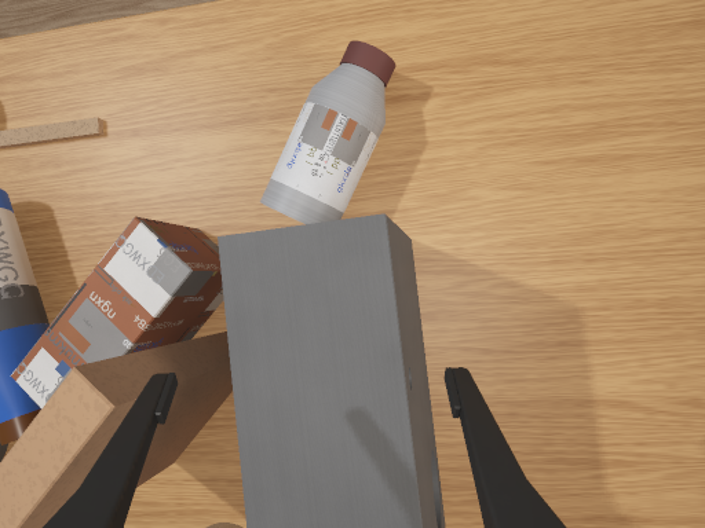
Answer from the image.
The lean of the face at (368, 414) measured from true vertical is 90°.
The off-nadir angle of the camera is 11°.
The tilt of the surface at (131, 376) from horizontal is 90°.
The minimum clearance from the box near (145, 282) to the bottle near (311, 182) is 4.4cm.
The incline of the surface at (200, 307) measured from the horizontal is 90°.
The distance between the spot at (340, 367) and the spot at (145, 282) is 13.1cm.
